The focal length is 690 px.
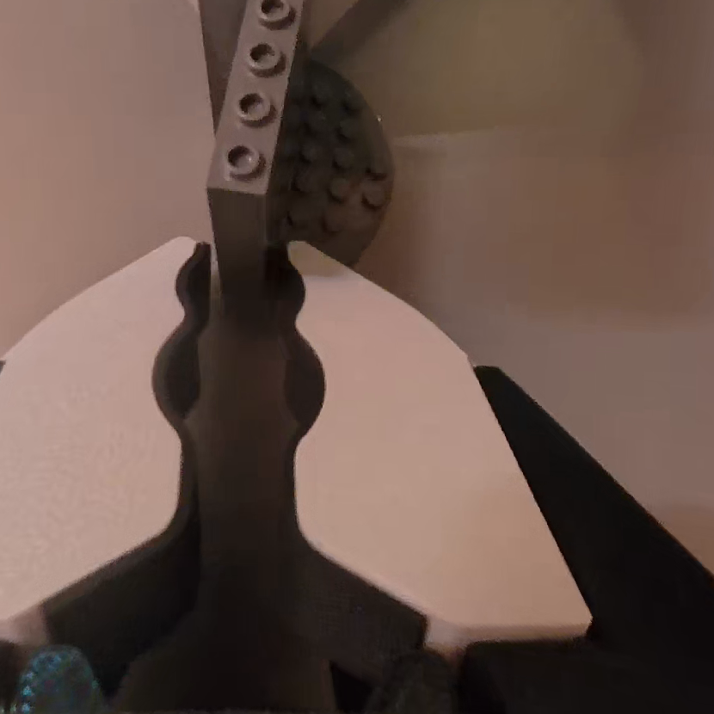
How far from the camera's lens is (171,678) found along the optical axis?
13.0 cm

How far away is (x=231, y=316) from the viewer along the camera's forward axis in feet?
0.487

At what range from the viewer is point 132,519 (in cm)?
7.1

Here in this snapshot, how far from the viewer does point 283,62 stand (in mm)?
92

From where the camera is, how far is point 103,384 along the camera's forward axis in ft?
0.281

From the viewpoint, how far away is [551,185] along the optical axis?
175 mm

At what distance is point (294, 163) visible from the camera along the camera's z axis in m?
0.147
